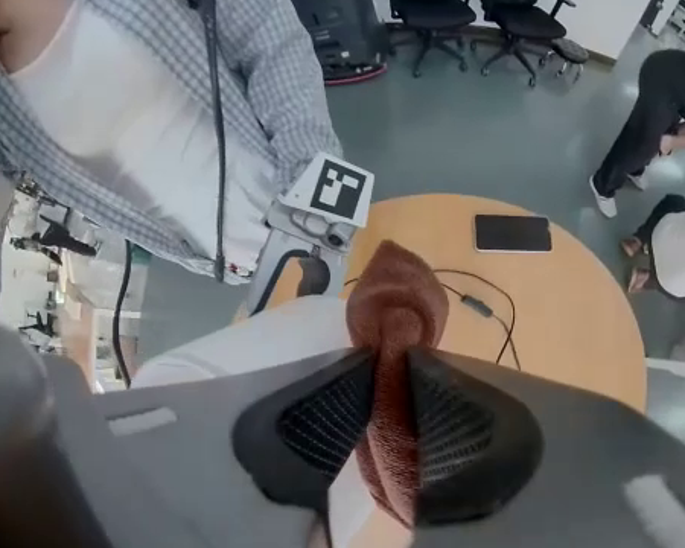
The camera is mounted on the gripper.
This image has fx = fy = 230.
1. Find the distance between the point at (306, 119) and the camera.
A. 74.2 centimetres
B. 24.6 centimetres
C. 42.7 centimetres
B
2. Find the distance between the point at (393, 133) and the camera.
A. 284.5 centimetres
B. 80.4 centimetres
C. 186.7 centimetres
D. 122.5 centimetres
D
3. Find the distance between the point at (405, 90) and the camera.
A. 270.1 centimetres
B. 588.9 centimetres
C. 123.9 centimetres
C
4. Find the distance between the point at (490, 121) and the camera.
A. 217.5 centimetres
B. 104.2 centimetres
B
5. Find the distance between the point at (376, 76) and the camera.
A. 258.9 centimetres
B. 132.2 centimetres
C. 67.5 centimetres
B
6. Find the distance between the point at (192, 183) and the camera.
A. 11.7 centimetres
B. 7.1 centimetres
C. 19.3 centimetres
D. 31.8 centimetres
D
